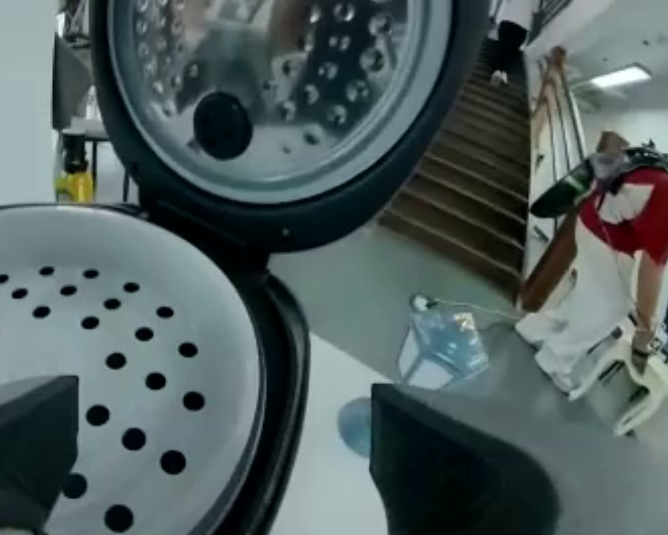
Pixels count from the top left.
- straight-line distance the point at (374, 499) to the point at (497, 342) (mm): 1653
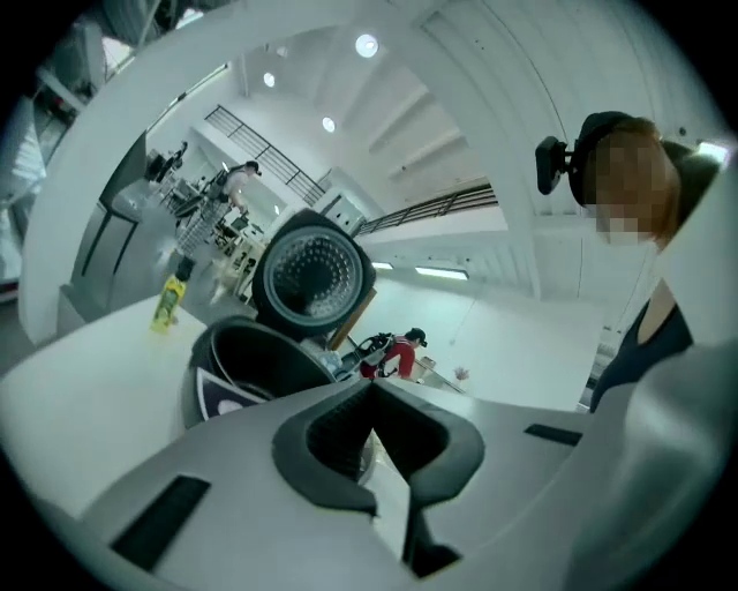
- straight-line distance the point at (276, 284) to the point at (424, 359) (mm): 2682
